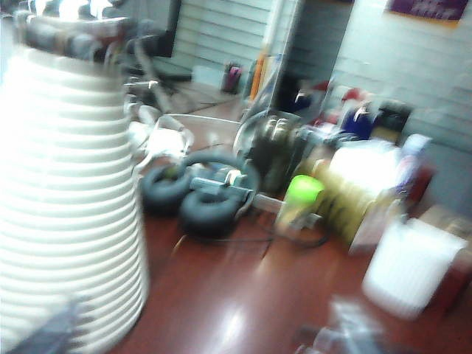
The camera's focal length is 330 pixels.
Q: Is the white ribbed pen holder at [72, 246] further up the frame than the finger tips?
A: yes
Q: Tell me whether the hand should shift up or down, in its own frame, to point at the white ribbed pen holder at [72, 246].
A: down
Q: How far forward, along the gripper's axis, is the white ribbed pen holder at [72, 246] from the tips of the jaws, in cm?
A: 13.2
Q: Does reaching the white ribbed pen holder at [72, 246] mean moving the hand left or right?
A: left
